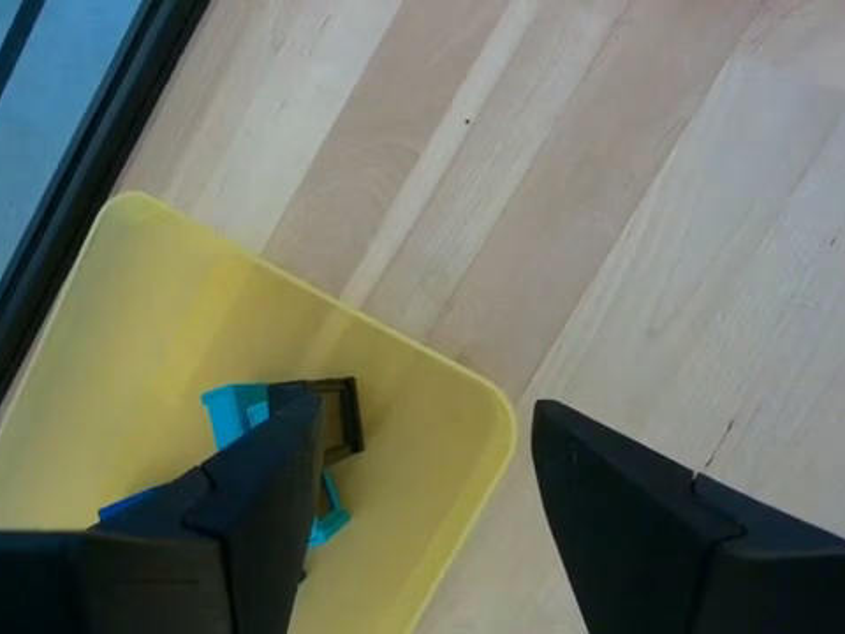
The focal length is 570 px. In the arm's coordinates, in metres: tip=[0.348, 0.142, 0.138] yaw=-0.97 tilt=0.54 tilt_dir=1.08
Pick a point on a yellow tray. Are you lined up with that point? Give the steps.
Yellow tray: pixel (182, 317)
Spot straight below the gripper: (486, 405)
Offset right in the picture: about -0.153 m
Offset up in the picture: about 0.044 m
Picture right, in the arm's axes = (cos(yaw), sin(yaw)) = (cos(-0.97), sin(-0.97)) = (0.565, -0.825)
Picture up, in the arm's axes = (-sin(yaw), cos(yaw)) = (0.825, 0.565)
Move = offset right * picture right + offset up * picture up = -0.153 * (0.565, -0.825) + 0.044 * (0.825, 0.565) = (-0.050, 0.151) m
Target = tip + move = (0.348, 0.142) + (-0.050, 0.151) = (0.298, 0.293) m
Distance to move = sqrt((-0.050)^2 + 0.151^2) = 0.159 m
Lined up (within 0.02 m)? 0.159 >= 0.02, so no
